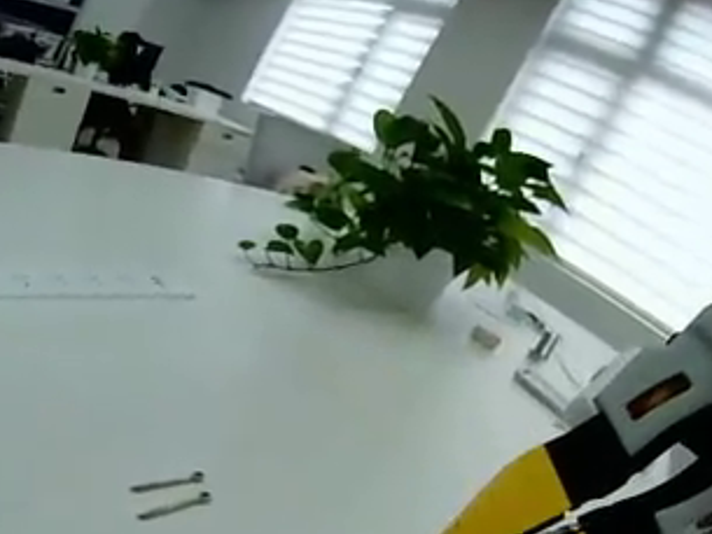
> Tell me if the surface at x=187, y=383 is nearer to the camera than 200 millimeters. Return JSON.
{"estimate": false}
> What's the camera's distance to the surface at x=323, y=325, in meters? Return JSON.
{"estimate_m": 0.638}
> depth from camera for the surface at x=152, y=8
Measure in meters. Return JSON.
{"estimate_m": 4.472}
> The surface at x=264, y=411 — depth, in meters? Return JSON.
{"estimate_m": 0.397}
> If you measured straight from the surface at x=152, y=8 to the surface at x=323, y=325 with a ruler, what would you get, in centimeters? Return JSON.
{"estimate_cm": 528.8}
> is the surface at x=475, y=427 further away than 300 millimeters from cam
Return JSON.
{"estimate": true}
